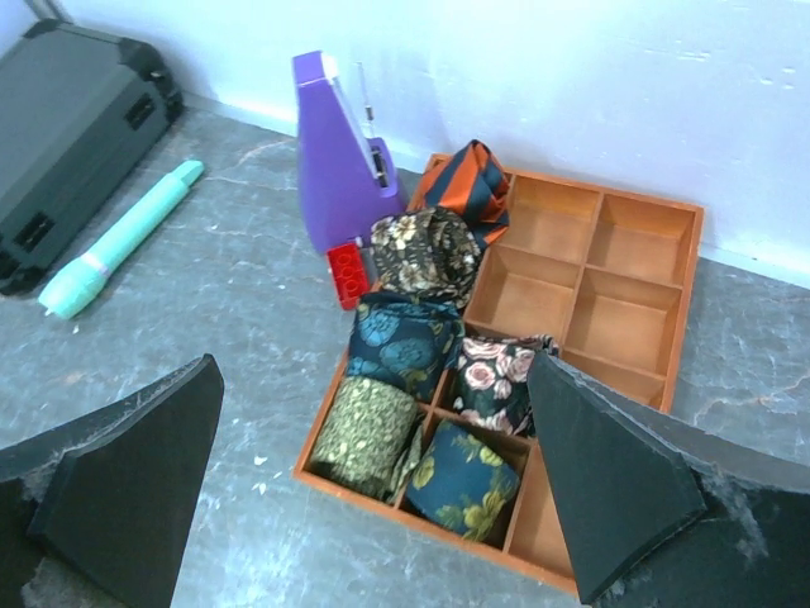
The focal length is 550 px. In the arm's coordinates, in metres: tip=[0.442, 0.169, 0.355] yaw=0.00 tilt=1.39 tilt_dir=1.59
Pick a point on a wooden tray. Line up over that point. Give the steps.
Wooden tray: pixel (585, 279)
Where the gripper would land: (428, 507)
Error right in the image ~ 0.148 m
Error up in the image ~ 0.203 m
Image right, in the arm's axes = (cos(yaw), sin(yaw)) = (cos(0.00), sin(0.00)) = (1.000, 0.000)
Image up, in the arm's axes = (-sin(yaw), cos(yaw)) = (0.000, 1.000)
Move = error right * image right + error up * image up = 0.148 * (1.000, 0.000) + 0.203 * (0.000, 1.000) = (0.148, 0.203) m
New position = tip + move = (0.442, 0.169) + (0.148, 0.203) = (0.590, 0.372) m
Distance to move = sqrt(0.148**2 + 0.203**2) = 0.251 m
Lined up already (within 0.02 m)? 0.251 >= 0.02, so no
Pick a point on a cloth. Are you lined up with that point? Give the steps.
Cloth: pixel (428, 253)
Where the gripper would land: (428, 507)
Error right in the image ~ 0.008 m
Error up in the image ~ 0.199 m
Image right, in the arm's axes = (cos(yaw), sin(yaw)) = (cos(0.00), sin(0.00)) = (1.000, 0.000)
Image up, in the arm's axes = (-sin(yaw), cos(yaw)) = (0.000, 1.000)
Move = error right * image right + error up * image up = 0.008 * (1.000, 0.000) + 0.199 * (0.000, 1.000) = (0.008, 0.199) m
New position = tip + move = (0.442, 0.169) + (0.008, 0.199) = (0.450, 0.368) m
Distance to move = sqrt(0.008**2 + 0.199**2) = 0.199 m
Lined up (within 0.02 m)? 0.199 >= 0.02, so no
